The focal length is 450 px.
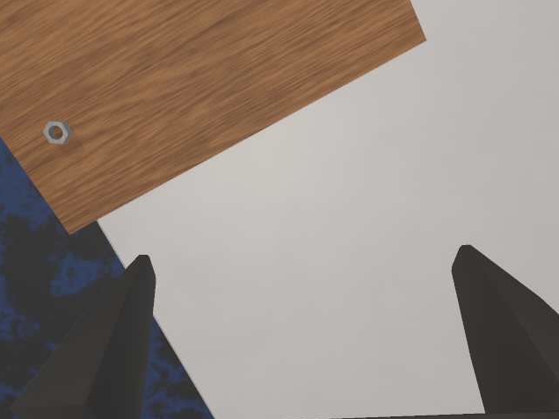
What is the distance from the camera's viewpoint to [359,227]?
11.74 inches

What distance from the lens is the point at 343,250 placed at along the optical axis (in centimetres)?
30.2

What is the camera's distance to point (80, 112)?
270 mm

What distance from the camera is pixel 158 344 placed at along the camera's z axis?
3.511 feet

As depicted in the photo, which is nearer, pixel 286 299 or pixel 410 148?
pixel 410 148

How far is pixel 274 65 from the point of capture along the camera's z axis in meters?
0.269

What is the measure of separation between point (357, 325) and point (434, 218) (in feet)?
0.302

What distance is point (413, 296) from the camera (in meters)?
0.313

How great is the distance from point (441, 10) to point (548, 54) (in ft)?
0.242

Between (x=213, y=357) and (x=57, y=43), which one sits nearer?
(x=57, y=43)

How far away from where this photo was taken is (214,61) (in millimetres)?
266

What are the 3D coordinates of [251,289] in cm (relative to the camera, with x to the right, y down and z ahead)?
(-1.9, 5.5, 30.6)

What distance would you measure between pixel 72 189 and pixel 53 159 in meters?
0.021

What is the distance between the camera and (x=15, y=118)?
10.59 inches

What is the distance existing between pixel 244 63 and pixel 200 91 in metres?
0.031

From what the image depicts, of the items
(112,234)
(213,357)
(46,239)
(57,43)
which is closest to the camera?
(57,43)

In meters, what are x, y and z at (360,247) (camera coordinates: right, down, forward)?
(0.055, 0.025, 0.302)
